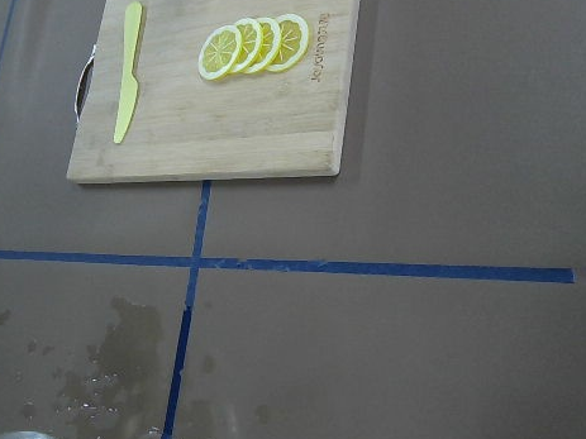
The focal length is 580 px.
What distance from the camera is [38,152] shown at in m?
0.714

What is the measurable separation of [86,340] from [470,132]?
0.422 meters

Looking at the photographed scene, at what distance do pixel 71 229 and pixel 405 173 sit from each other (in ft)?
1.254

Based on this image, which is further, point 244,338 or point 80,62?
point 80,62

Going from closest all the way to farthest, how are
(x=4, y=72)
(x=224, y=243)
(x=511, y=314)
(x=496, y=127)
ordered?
(x=511, y=314)
(x=496, y=127)
(x=224, y=243)
(x=4, y=72)

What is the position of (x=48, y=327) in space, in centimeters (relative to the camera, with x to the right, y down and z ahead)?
(-26.6, 11.7, 62.6)

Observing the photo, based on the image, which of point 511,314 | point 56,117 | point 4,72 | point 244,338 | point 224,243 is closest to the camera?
point 511,314

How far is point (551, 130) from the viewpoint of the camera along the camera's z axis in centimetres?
44.3

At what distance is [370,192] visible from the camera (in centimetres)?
49.7

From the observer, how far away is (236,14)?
0.599m

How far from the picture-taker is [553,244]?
0.422 metres

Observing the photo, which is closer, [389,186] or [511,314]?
[511,314]

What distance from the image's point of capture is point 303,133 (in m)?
0.523

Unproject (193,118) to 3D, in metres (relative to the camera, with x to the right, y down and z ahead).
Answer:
(-0.101, -0.102, 0.588)

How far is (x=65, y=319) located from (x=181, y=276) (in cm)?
15.6

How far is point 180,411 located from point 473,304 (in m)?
0.273

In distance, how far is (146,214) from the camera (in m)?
0.605

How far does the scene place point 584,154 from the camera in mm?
429

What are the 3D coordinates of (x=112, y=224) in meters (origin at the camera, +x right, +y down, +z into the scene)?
(-0.195, 0.005, 0.623)

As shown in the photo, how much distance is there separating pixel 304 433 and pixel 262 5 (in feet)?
1.327

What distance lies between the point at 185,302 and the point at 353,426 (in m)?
0.197

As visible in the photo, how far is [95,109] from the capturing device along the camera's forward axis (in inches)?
25.95

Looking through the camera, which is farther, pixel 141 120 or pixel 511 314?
pixel 141 120
